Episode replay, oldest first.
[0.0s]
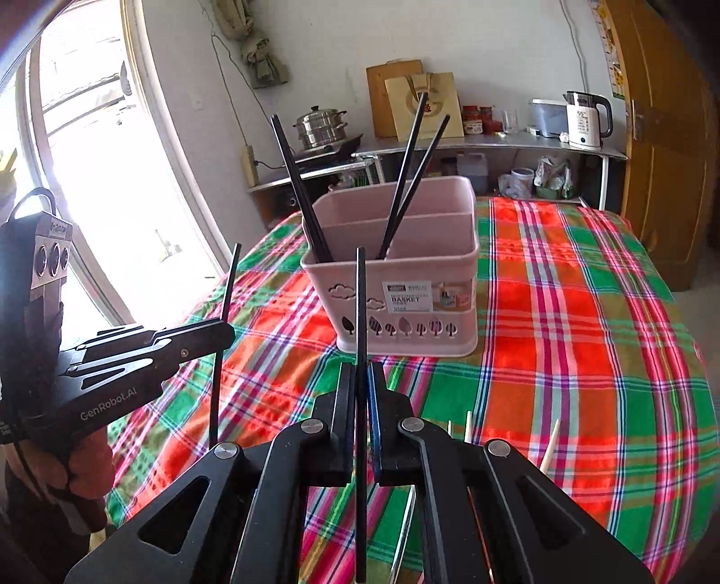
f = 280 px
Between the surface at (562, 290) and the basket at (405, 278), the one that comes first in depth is the basket at (405, 278).
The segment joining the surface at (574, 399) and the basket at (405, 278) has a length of 7.2 in.
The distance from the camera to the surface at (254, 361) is 12.1 in.
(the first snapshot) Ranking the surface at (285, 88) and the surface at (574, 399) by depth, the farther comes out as the surface at (285, 88).
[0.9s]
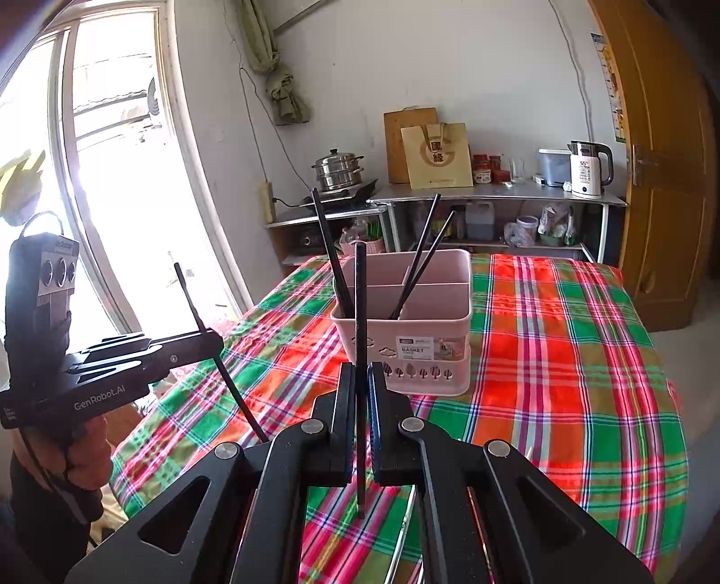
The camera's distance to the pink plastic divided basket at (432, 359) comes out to 11.1 in.
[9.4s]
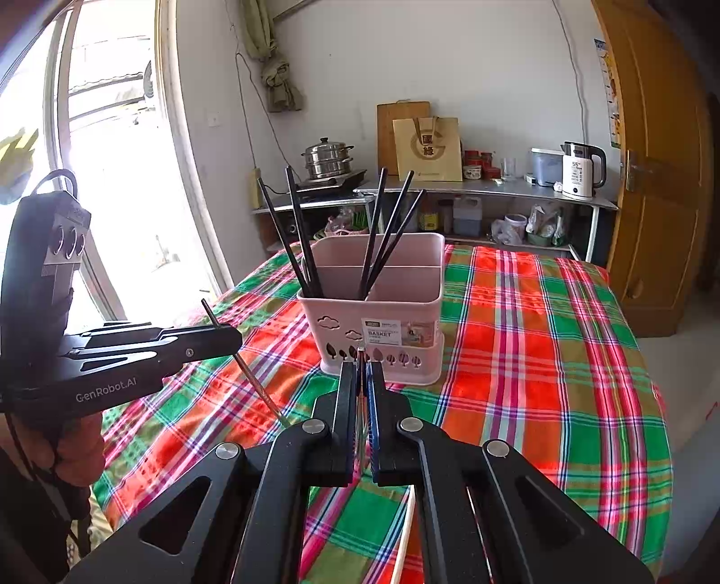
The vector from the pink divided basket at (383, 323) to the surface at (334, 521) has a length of 7.6 in.
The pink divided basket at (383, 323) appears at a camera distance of 10.5 in.
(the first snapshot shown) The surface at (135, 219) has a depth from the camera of 100.4 in.
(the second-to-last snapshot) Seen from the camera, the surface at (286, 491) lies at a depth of 2.0 in.
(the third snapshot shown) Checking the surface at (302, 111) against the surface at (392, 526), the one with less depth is the surface at (392, 526).
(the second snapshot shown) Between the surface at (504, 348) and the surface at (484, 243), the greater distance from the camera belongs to the surface at (484, 243).
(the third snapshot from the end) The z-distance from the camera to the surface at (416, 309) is 9.0 in.
